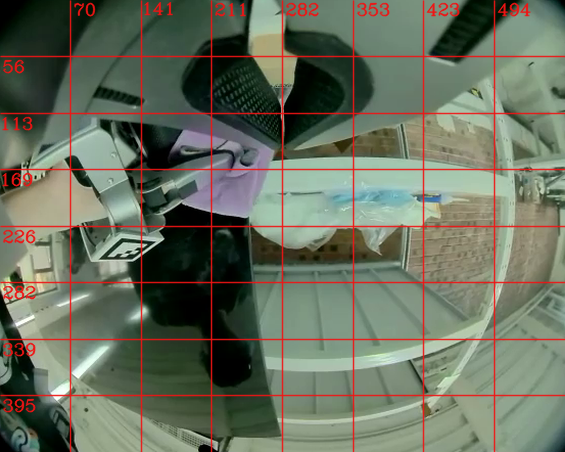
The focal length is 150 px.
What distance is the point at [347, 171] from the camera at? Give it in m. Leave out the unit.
0.222
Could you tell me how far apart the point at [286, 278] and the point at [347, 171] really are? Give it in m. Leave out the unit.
0.737
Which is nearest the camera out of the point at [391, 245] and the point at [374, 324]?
point at [374, 324]
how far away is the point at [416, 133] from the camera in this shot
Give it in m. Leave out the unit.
0.752
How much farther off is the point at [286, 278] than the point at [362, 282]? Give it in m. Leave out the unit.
0.128
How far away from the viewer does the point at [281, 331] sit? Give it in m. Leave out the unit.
0.434
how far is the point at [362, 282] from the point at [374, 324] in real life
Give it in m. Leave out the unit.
0.325
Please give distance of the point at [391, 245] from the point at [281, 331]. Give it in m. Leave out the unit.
0.853
